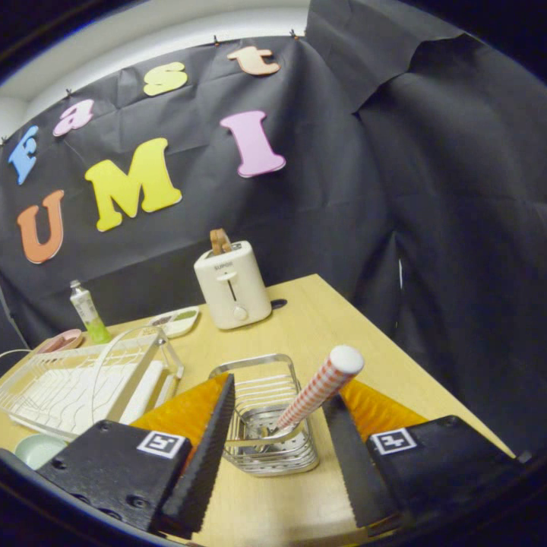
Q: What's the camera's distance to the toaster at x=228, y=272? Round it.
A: 0.45 m
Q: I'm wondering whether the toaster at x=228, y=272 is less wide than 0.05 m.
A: no
